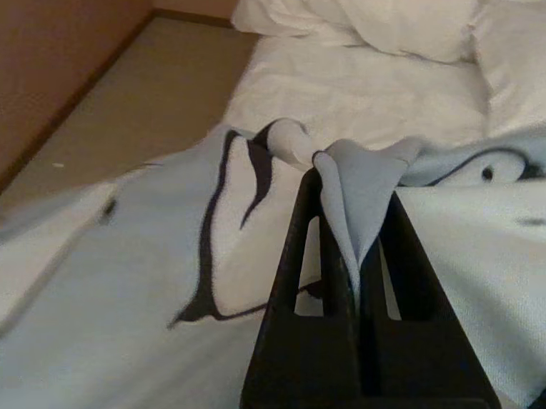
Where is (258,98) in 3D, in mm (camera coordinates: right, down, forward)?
(-26, -200, 879)

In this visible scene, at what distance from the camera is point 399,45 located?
94.8cm

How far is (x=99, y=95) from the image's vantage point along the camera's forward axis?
5.954 ft

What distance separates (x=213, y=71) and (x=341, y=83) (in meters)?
1.14

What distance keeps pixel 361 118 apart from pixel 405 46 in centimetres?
22.2

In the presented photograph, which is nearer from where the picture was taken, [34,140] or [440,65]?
[440,65]

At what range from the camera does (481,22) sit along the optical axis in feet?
3.03

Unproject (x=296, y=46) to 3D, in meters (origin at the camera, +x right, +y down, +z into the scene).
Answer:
(0.054, -0.344, 1.010)

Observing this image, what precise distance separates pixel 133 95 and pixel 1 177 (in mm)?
603

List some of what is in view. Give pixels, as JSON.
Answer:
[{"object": "penguin pillow", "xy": [57, 275]}]

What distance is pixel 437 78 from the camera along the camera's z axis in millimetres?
954

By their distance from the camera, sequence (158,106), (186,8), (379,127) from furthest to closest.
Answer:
(186,8), (158,106), (379,127)

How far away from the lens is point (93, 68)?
1.81 metres

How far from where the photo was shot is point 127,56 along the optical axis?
79.26 inches

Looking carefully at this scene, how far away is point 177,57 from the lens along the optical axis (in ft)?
6.68

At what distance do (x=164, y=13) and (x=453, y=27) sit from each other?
5.595 ft

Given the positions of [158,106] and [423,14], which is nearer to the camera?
[423,14]

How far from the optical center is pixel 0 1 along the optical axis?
1274mm
